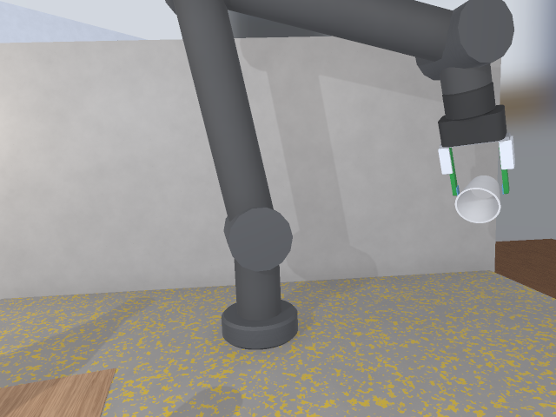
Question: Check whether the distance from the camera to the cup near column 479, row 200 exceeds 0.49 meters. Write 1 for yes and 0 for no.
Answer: 1

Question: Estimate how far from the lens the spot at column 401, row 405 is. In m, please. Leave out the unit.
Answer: 0.379

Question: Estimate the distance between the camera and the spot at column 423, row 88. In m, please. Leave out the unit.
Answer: 0.773

